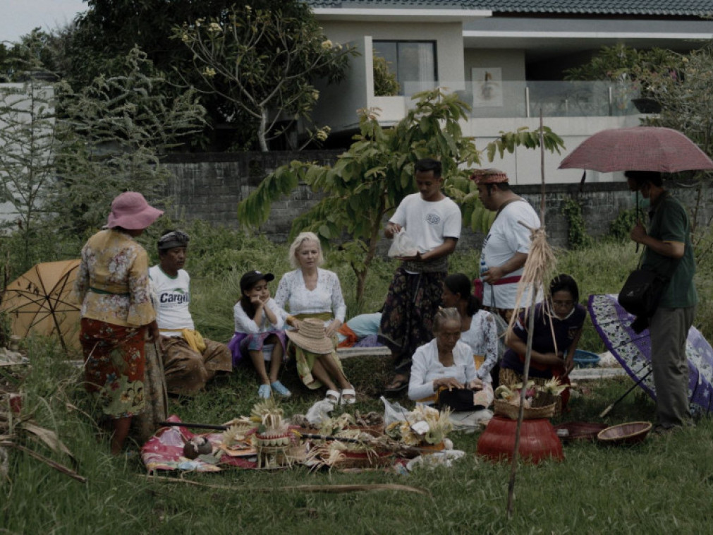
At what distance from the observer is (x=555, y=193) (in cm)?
1910

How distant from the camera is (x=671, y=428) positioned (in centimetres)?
658

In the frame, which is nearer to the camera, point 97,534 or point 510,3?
point 97,534

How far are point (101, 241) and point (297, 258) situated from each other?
2.81 metres

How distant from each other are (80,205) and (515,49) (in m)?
19.4

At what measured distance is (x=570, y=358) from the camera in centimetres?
752

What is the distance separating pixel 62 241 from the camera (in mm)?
10746

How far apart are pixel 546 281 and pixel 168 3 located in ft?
56.9

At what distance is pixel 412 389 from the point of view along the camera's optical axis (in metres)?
7.30

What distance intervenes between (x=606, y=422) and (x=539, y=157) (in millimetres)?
16435

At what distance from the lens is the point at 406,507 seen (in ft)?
16.6

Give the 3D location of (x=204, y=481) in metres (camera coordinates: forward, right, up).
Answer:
(5.76, -0.97, -1.36)

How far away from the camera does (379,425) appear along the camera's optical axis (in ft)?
22.7

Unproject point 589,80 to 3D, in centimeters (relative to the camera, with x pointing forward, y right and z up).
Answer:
(2629, 673, 541)

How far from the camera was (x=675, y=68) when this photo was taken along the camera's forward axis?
17.9 meters

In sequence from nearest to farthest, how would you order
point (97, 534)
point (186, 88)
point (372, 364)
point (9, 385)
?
point (97, 534), point (9, 385), point (372, 364), point (186, 88)

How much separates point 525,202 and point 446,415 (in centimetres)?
233

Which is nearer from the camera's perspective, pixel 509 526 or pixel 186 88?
pixel 509 526

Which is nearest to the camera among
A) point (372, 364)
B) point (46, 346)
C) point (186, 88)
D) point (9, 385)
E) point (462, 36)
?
point (9, 385)

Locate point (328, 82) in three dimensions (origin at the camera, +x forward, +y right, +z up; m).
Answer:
(22.44, -0.68, 4.55)

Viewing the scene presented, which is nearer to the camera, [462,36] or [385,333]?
[385,333]

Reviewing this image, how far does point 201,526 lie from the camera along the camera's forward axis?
16.1ft

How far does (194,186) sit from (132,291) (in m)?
11.0
